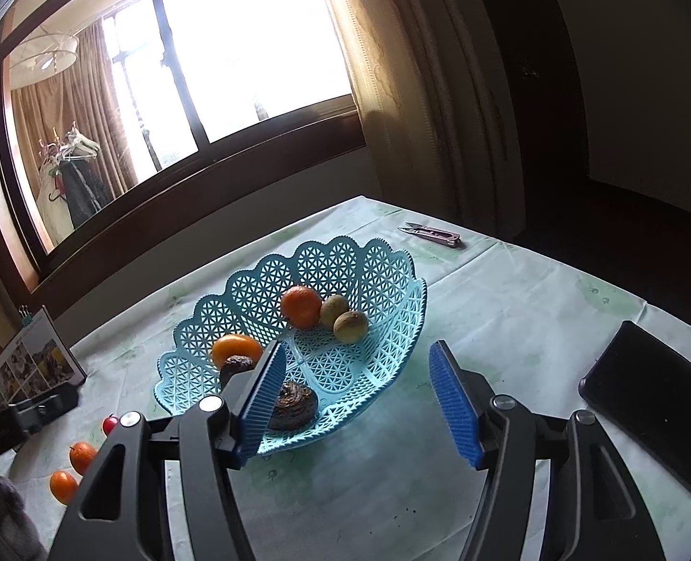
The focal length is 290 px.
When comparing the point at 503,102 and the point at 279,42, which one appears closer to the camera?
the point at 279,42

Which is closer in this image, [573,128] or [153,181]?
[153,181]

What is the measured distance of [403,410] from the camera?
17.0 centimetres

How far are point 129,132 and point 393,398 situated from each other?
95.9cm

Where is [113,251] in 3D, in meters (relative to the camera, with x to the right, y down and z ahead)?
(-0.632, -0.073, 0.606)

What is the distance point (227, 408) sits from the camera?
74mm

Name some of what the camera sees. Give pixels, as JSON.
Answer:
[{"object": "blue lattice basket", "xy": [358, 304]}]

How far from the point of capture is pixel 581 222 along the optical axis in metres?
1.246

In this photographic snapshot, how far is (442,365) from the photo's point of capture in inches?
3.95

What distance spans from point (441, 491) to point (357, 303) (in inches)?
6.77

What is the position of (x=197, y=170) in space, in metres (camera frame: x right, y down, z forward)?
(-0.429, -0.315, 0.724)

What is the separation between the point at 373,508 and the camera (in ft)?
0.400

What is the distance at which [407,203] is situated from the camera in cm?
86.3

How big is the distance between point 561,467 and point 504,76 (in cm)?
139.5

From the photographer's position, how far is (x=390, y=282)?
0.761 feet

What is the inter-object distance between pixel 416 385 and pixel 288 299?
0.134 m

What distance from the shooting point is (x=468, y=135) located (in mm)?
724

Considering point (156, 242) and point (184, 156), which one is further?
point (184, 156)
